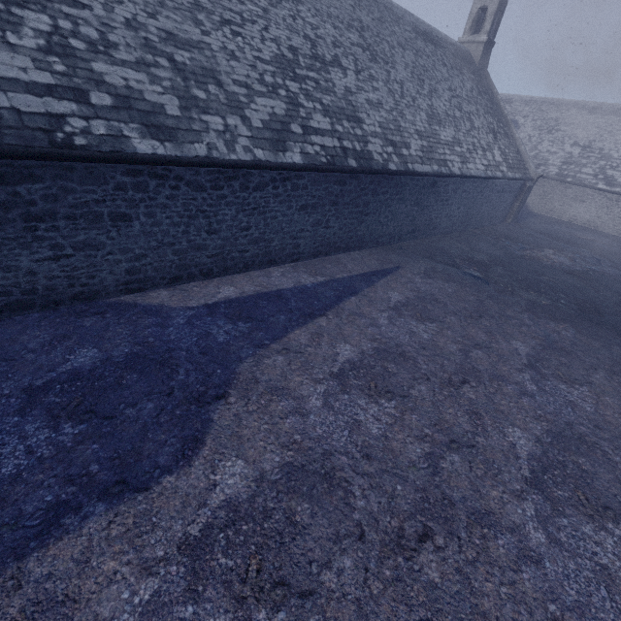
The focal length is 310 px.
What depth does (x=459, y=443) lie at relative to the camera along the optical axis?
495cm

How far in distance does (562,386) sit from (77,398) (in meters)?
9.08

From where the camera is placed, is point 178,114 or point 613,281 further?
point 613,281

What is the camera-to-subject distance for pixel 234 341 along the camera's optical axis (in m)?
6.17

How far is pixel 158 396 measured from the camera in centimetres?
478

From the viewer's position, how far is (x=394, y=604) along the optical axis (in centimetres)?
314

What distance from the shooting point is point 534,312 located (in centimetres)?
962

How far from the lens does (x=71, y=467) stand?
3.73 m

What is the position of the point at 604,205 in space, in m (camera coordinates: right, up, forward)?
(23.09, 8.25, 24.34)

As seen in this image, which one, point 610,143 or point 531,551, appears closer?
point 531,551

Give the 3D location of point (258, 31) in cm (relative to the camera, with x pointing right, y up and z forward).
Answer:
(-145, 778, 866)

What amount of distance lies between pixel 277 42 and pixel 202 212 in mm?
6035

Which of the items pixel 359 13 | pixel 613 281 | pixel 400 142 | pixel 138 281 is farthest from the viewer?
pixel 613 281

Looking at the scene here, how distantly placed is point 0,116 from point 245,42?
6260 mm

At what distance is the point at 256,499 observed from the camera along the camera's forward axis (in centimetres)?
377

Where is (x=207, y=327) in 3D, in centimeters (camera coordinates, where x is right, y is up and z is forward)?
(-213, -35, 639)

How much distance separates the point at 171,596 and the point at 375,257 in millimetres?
10358

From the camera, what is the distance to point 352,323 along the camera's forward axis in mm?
7418

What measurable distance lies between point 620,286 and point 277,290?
49.4 feet

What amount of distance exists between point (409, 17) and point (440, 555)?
2162 centimetres

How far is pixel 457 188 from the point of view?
47.7 feet

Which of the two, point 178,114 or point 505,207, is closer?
point 178,114

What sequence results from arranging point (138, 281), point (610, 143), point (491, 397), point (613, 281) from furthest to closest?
point (610, 143) → point (613, 281) → point (138, 281) → point (491, 397)
